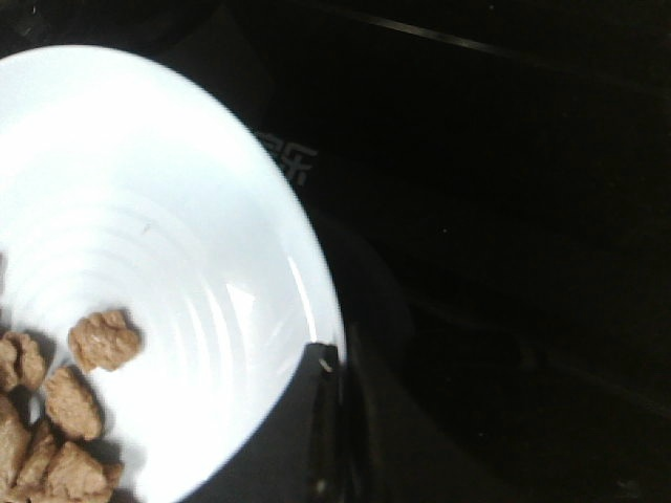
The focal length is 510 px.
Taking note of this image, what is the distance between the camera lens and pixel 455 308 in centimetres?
17.5

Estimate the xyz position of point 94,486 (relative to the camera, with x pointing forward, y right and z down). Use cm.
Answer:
(13.8, -6.3, 6.6)

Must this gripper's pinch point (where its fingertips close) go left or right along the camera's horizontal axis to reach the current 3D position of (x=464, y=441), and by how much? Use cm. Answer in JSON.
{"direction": "right", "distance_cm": 3.9}

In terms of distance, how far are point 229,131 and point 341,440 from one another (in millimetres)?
75

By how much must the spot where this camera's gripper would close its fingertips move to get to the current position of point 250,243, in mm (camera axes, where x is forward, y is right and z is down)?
(14, -24, -31)

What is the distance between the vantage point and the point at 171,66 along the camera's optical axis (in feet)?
0.765

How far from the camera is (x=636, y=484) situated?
0.149 m

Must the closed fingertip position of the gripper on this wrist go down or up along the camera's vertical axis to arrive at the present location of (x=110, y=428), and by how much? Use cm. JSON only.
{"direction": "down", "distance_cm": 2.1}

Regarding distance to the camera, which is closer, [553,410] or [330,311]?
[330,311]

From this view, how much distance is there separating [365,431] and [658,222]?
13.5 centimetres

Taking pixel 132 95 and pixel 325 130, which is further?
pixel 325 130

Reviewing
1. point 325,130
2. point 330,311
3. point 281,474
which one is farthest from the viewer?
point 325,130

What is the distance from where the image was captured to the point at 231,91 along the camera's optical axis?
0.221 metres

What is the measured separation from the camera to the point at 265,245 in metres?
0.128

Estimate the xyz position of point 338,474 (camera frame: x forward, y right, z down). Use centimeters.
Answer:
(8.5, 0.1, 3.8)

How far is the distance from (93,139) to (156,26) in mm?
120

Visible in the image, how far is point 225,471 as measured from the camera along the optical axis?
0.225 ft

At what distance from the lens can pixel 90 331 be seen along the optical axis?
0.144 meters

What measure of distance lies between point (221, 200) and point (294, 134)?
3.20 inches

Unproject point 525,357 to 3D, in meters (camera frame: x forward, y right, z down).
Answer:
(0.166, 0.062, 0.038)

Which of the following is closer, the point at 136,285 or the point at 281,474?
the point at 281,474

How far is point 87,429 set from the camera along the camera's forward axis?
0.474ft

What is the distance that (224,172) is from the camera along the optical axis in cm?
13.0

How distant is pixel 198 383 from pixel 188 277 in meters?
0.029

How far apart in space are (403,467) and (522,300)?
0.380 ft

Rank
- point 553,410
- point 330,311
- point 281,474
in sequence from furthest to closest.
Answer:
1. point 553,410
2. point 330,311
3. point 281,474

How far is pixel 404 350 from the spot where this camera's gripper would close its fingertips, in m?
0.063
